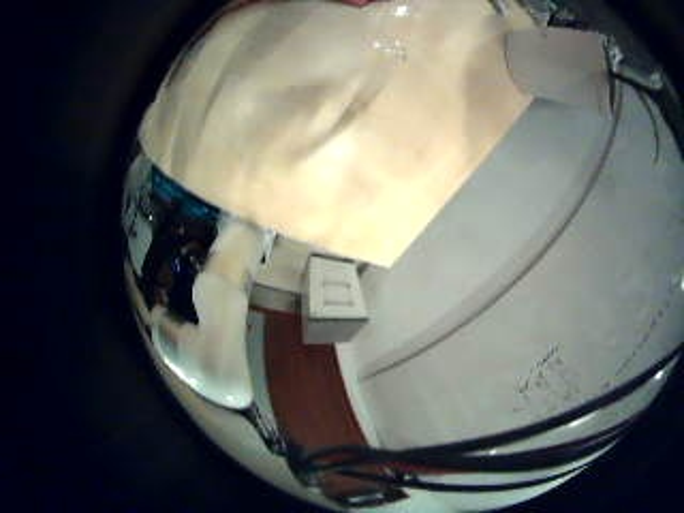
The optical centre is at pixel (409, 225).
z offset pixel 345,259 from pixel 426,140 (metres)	0.979
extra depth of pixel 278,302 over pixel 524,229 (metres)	0.565
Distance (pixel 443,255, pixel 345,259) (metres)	0.827
